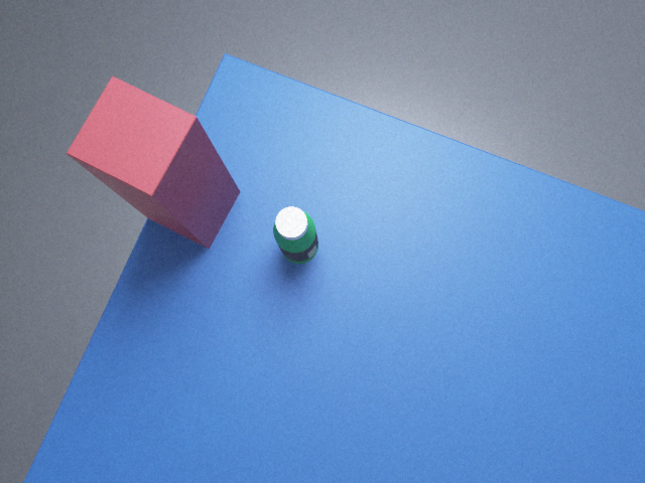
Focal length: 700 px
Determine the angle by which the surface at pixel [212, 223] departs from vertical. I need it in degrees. 0°.
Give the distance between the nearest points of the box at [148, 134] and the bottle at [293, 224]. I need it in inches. 2.6 inches.
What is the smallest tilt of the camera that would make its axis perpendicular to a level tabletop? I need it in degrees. 11°.
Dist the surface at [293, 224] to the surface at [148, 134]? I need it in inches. 6.6 inches.
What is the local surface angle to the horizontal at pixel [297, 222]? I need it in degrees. 0°.
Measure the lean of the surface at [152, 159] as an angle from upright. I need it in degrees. 90°.
